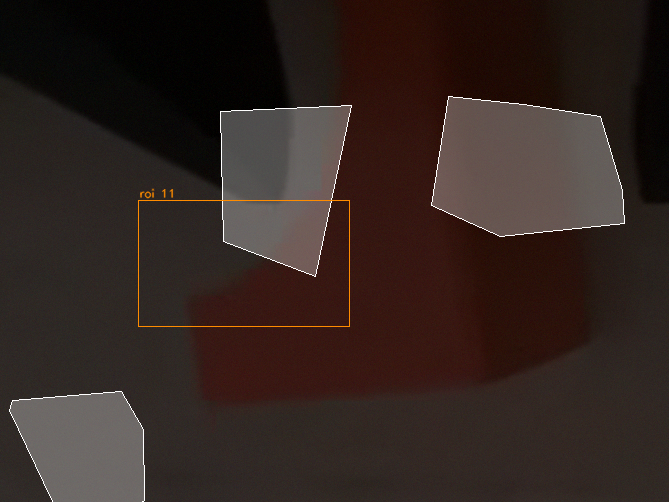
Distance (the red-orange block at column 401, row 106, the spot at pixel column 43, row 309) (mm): 62
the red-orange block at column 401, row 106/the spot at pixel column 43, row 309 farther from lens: spot at pixel column 43, row 309
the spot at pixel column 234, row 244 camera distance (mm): 119
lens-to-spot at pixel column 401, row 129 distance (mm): 94
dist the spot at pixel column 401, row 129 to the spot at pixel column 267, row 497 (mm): 49
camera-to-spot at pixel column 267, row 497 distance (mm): 123
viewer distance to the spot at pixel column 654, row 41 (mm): 95
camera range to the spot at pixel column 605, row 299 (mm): 100
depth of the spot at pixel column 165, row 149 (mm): 97
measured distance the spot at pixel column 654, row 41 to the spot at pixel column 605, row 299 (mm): 25
